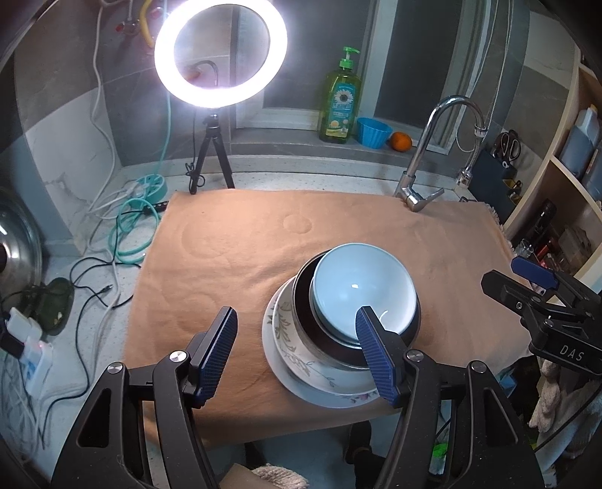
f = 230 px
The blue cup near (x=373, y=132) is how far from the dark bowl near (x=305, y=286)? Approx. 54.4 cm
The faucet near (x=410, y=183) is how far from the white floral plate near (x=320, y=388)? Approx. 49.8 cm
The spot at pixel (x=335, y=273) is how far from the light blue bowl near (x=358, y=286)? Approx. 3.1 cm
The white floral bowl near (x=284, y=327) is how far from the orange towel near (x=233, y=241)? Approx. 19.0 cm
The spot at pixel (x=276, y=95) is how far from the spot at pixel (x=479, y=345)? Approx. 79.4 cm
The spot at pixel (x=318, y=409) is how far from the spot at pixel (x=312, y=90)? Approx. 75.0 cm
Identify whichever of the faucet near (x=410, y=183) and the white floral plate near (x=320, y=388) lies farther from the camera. The faucet
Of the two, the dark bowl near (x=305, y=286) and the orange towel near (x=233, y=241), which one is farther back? The orange towel
